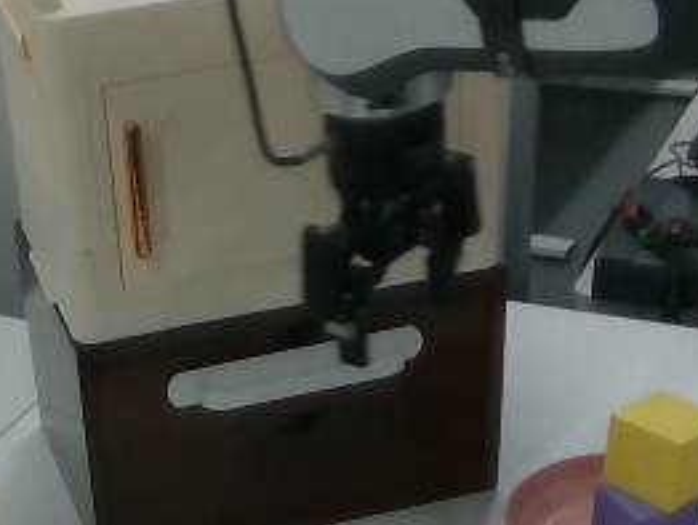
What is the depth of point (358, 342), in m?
1.049
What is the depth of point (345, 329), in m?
1.046
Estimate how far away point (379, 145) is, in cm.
98.0
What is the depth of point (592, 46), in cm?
73.7
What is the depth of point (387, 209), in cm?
102.1
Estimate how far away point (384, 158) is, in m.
0.984
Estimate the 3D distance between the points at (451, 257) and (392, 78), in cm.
27.8
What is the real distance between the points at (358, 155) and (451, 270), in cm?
13.8
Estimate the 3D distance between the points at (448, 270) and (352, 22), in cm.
31.2
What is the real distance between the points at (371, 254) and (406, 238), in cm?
2.8
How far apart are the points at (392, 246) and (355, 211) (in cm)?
3.6
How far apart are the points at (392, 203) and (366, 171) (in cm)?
4.0
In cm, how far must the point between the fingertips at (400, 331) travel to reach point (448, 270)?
5.3
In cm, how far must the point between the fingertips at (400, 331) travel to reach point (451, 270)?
5.3
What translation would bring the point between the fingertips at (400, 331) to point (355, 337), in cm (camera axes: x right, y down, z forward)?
-3.6, 0.7, -4.2
